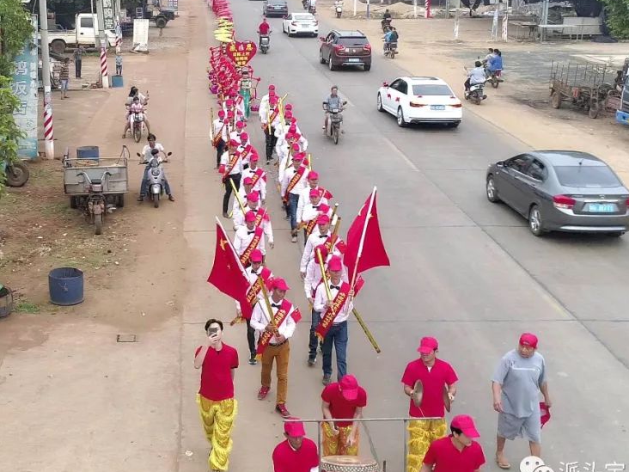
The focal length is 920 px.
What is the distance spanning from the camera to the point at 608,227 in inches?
613

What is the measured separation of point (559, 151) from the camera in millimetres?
17000

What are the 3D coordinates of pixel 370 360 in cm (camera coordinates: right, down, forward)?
(69, 153, 1136)

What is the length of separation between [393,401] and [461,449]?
3483 mm

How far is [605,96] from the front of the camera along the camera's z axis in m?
29.0

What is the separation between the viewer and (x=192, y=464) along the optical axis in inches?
355

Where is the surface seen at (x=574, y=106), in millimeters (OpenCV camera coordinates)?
(8590, -4289, 30153)

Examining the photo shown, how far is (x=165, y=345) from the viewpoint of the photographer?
11858mm

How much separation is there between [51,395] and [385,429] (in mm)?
3747

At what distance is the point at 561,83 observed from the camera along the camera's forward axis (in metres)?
30.2

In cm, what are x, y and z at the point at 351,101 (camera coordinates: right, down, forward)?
(123, -452, 3088)

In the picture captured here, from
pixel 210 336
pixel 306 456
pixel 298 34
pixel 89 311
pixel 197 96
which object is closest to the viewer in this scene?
pixel 306 456

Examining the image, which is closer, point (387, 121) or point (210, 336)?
point (210, 336)

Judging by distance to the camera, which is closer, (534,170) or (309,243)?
(309,243)

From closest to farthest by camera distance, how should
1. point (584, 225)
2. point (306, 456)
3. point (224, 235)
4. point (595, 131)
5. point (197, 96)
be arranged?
point (306, 456) → point (224, 235) → point (584, 225) → point (595, 131) → point (197, 96)

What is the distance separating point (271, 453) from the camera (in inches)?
363

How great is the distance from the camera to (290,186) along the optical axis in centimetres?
1564

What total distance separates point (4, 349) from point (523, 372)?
261 inches

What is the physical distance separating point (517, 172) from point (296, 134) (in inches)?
166

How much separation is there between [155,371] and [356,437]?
11.9 feet

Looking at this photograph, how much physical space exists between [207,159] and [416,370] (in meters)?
15.0

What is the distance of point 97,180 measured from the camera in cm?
1708

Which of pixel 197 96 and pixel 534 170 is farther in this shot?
pixel 197 96
